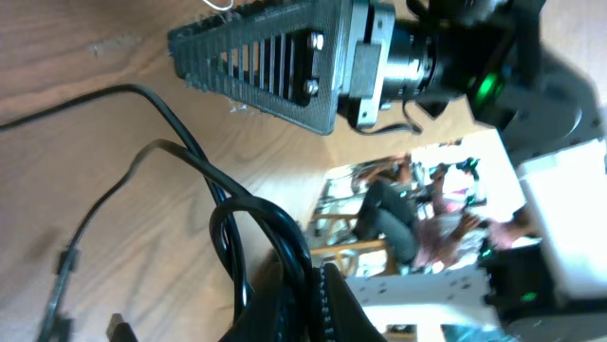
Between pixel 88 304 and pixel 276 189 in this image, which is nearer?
pixel 88 304

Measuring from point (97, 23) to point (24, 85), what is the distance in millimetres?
127

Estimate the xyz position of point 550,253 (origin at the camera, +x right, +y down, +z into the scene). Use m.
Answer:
(0.225, 0.075, 0.280)

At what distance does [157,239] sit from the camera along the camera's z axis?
0.39 meters

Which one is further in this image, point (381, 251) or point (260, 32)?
point (381, 251)

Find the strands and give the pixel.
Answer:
(237, 205)

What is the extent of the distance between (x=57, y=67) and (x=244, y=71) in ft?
0.97

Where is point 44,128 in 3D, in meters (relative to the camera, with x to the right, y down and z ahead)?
(-0.261, -0.042, 0.304)

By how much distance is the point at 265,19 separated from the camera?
5.47 inches

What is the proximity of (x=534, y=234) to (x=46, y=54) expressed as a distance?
0.51m

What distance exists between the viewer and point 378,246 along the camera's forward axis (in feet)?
6.51

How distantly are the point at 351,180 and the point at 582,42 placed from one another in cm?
339.8

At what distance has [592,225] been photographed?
25.2cm

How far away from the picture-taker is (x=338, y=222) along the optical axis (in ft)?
7.74

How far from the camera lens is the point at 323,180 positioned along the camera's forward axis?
2.978 ft

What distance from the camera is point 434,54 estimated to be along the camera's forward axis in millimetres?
200

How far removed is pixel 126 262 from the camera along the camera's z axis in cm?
35.1

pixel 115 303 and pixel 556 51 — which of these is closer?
pixel 115 303
